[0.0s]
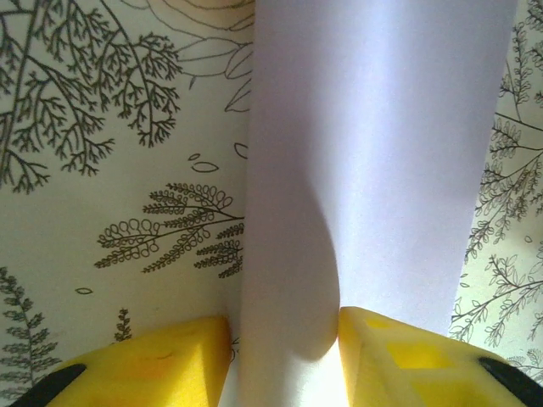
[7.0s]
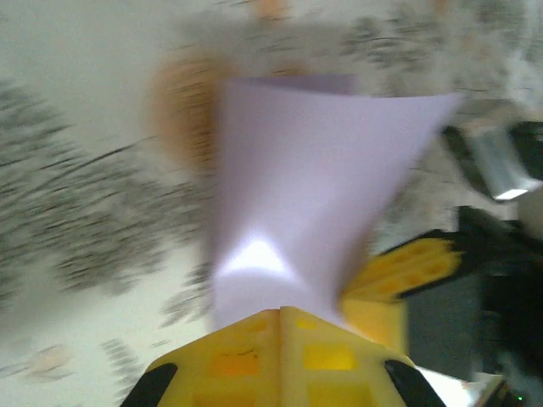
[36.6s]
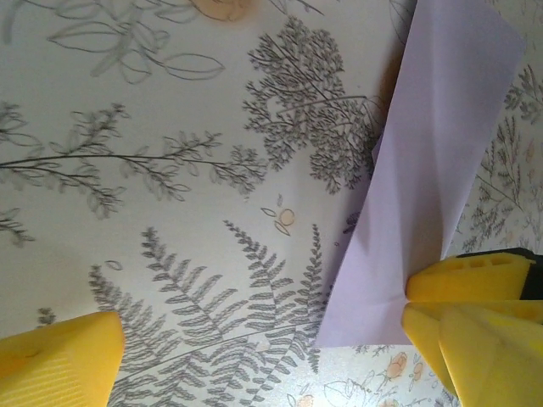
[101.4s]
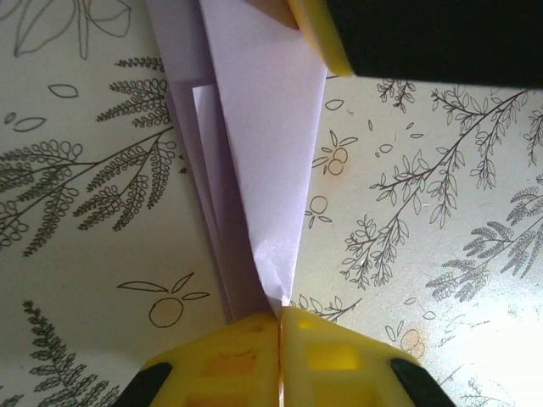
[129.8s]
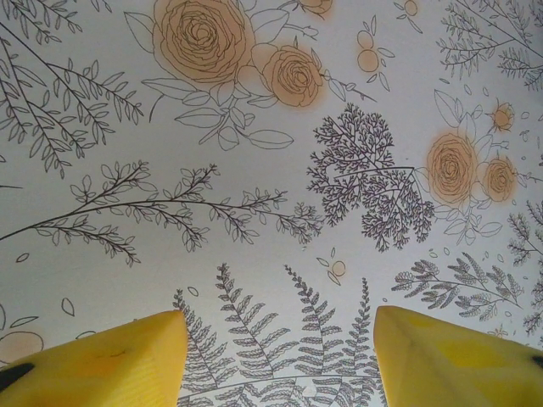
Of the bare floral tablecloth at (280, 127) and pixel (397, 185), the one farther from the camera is pixel (397, 185).
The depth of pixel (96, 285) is 11.7 centimeters.
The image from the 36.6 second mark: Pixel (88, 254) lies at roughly 10.2 centimeters from the camera.
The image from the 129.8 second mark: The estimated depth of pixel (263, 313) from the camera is 14.2 centimeters.
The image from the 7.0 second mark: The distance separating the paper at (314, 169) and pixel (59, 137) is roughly 10.2 centimeters.
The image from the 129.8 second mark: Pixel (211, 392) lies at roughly 13.4 centimeters from the camera.
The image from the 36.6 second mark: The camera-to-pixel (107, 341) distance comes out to 8.7 centimeters.
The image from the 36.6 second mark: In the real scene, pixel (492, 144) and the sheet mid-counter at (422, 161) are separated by 8.1 centimeters, point to point.
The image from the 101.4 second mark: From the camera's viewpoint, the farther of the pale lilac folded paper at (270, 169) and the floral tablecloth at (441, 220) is the floral tablecloth.
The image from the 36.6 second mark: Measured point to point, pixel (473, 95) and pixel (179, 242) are 19.2 centimeters apart.
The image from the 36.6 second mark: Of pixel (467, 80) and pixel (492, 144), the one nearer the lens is pixel (467, 80).
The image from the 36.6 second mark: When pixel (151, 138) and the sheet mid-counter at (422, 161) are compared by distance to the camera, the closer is pixel (151, 138).
